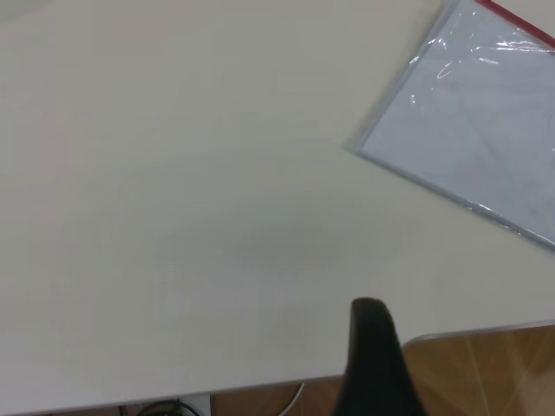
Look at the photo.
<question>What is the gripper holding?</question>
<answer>Nothing</answer>
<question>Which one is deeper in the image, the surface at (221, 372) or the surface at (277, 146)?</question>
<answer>The surface at (277, 146)</answer>
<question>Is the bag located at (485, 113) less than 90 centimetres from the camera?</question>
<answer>Yes</answer>
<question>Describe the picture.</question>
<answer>A pale tabletop with a clear plastic pouch at the upper right, a dark blurry gripper part at the bottom, and a brown floor with cables below the table edge.</answer>
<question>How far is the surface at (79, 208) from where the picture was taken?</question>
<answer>52.6 centimetres</answer>
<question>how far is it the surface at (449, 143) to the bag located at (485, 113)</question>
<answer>5.1 centimetres</answer>
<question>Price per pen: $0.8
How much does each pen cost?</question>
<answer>Each pen costs $0.8.</answer>
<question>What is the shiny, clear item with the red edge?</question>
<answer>A plastic pouch</answer>
